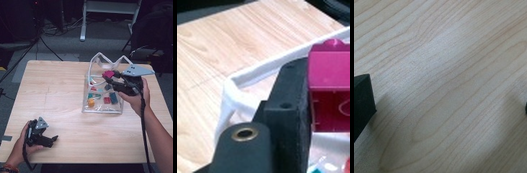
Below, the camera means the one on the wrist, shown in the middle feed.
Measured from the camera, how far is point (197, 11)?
60.20 inches

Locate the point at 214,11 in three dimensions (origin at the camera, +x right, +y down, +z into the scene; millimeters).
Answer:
(-236, -370, 1560)

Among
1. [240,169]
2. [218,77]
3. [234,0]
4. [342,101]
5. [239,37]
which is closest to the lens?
[240,169]

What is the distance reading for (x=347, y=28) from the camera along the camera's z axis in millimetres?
199

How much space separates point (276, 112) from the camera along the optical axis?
0.073 meters

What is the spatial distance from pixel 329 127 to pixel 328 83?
0.77 inches

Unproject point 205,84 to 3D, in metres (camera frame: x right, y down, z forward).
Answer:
(-0.079, -0.004, 0.462)

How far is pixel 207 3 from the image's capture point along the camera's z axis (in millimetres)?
1530

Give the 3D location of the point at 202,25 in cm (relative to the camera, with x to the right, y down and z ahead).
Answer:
(-10.4, -10.8, 56.5)

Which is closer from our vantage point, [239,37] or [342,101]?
[342,101]

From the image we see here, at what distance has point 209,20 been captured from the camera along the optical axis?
22.71 inches

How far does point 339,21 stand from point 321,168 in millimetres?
1486

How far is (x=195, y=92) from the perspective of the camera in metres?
0.451

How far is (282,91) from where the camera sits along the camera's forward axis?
82mm

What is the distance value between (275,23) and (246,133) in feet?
1.697

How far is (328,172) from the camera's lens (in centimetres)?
35.1

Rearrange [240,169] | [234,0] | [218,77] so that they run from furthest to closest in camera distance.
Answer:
[234,0] → [218,77] → [240,169]

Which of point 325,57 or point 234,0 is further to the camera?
point 234,0

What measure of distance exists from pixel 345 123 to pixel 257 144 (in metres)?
0.041

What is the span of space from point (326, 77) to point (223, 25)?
1.632 feet

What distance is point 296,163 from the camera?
77 millimetres

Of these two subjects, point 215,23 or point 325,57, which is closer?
point 325,57

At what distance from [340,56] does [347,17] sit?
171.4cm
